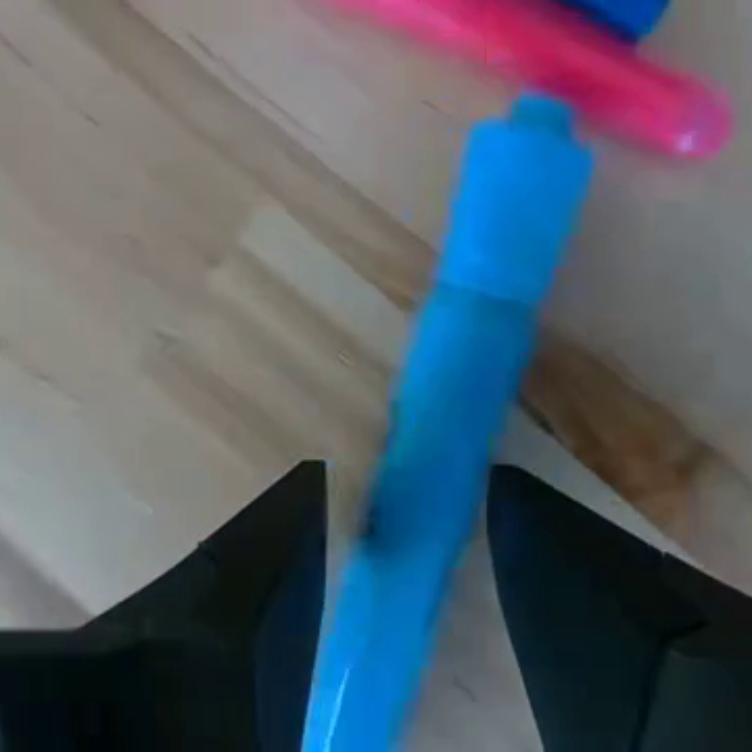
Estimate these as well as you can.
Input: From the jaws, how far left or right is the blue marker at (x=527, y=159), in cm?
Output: 1.4 cm to the right
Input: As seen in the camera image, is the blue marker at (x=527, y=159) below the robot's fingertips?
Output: no
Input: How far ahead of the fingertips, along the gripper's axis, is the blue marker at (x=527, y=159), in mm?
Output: 6 mm
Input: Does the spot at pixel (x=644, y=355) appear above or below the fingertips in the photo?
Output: above
